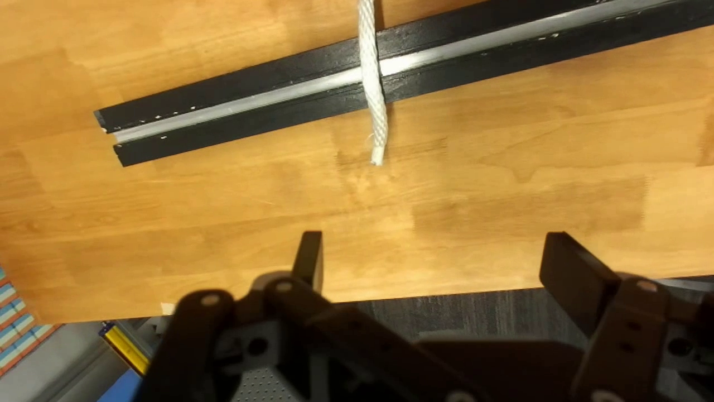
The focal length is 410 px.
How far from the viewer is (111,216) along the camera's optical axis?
0.58 m

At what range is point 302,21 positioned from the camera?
0.44m

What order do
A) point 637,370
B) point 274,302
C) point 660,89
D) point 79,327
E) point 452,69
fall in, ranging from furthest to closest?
point 79,327
point 660,89
point 452,69
point 274,302
point 637,370

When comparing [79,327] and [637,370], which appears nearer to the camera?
[637,370]

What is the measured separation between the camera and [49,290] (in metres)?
0.66

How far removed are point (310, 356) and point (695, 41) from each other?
1.641 feet

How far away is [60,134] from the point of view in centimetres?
53.3

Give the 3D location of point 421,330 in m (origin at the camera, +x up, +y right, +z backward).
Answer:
(-0.482, 0.239, -1.557)

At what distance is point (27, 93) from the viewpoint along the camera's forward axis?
51.4 cm

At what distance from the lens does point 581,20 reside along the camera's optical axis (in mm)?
362

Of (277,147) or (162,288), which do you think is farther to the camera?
(162,288)

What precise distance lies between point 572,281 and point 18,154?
2.238 ft

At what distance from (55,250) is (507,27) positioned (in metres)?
0.68

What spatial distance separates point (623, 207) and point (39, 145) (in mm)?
744

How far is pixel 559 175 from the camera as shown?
0.48 meters

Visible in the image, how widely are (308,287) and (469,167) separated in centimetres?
40.3

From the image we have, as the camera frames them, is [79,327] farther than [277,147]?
Yes

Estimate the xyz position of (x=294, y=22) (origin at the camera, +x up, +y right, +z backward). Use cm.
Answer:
(19.5, -6.9, -44.1)

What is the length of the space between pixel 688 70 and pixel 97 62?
648 millimetres

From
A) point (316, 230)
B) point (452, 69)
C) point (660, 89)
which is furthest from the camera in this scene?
point (316, 230)

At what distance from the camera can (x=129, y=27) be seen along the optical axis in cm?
46.4

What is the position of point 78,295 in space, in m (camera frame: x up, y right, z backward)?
(-0.146, -0.446, -0.652)

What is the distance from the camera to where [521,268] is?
0.54 m
